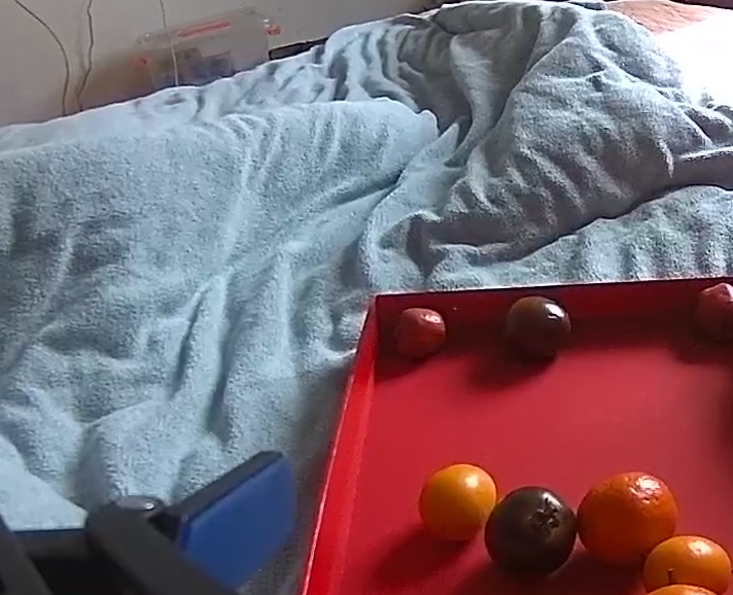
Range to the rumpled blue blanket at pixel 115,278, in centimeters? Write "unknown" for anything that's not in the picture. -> 48.6 centimeters
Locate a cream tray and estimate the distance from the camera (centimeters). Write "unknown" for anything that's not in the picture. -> unknown
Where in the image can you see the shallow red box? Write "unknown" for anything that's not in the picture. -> 609,412
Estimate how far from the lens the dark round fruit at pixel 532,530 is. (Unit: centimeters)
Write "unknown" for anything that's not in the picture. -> 27.8 centimeters
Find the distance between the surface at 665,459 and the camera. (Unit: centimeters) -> 34.8 centimeters
